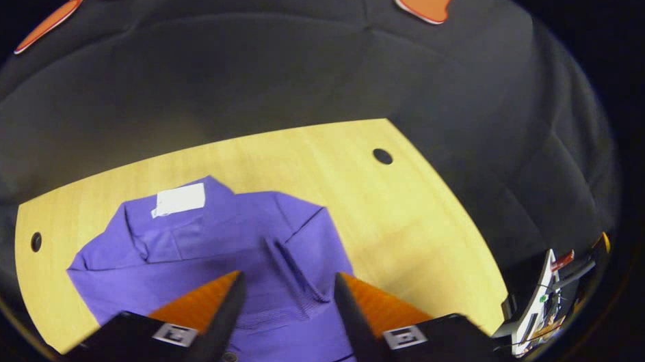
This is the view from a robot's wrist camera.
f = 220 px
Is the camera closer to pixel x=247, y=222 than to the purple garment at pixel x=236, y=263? No
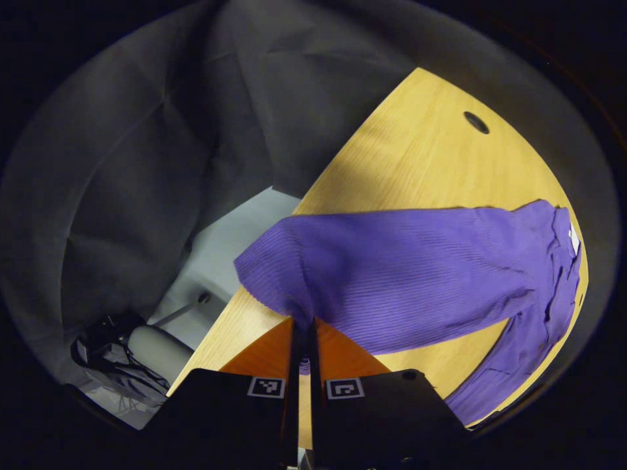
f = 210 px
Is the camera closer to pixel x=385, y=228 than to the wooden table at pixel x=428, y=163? Yes
